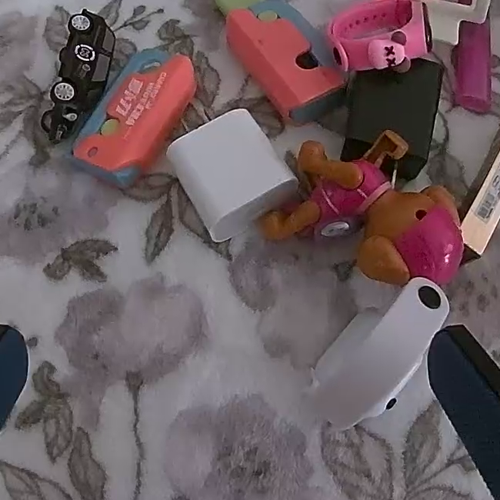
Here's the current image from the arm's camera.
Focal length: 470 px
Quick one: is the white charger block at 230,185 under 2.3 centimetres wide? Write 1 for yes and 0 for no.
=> 0
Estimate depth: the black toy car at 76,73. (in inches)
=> 8.7 inches
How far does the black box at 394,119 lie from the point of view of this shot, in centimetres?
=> 19.5 centimetres
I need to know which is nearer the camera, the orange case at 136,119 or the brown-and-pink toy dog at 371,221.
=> the brown-and-pink toy dog
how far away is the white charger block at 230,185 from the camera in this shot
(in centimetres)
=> 19.0 centimetres
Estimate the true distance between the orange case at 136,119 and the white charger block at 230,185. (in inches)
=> 2.3 inches
